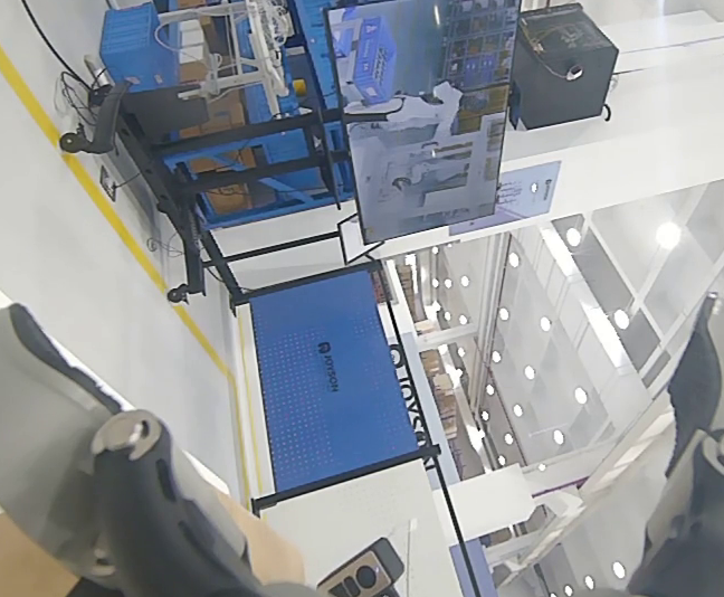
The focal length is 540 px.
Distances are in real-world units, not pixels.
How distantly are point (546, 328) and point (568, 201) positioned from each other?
361.7cm

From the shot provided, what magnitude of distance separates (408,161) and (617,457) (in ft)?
18.27

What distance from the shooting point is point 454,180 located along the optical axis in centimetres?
272.3

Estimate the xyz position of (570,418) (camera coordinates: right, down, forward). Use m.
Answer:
(2.856, 1.670, 7.099)

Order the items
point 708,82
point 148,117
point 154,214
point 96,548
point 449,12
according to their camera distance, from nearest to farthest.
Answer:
point 96,548, point 449,12, point 148,117, point 154,214, point 708,82

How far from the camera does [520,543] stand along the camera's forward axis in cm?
702.1

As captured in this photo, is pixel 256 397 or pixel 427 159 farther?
pixel 256 397

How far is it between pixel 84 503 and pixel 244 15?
309.0cm

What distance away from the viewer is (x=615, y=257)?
5.72m

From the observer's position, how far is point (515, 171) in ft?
11.17

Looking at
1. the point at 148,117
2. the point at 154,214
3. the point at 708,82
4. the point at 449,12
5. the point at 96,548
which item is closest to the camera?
the point at 96,548

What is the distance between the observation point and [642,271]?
556.7 cm

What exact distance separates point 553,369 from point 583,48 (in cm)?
496.1

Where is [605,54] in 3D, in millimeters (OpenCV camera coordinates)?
(1485, -1511, 3052)

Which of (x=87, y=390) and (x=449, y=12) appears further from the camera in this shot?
(x=449, y=12)

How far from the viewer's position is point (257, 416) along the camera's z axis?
3594mm

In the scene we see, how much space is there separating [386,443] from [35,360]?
3396 mm

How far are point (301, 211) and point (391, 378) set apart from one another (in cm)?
125.8

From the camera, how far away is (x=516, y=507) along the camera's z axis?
6597 mm

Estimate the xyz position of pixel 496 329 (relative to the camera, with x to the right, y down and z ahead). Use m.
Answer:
(1.833, 0.426, 7.192)

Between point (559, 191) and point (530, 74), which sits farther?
point (559, 191)

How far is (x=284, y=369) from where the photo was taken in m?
3.77

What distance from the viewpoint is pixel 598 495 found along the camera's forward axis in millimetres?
6891
